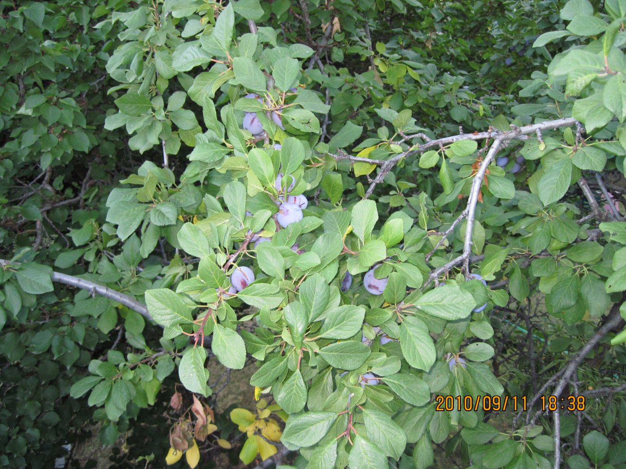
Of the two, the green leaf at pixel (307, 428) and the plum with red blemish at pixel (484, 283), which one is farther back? The plum with red blemish lies farther out.
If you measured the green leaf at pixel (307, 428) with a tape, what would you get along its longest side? Best guess, 5.3 cm.
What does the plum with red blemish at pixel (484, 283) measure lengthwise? Around 4.3 cm, longest side.
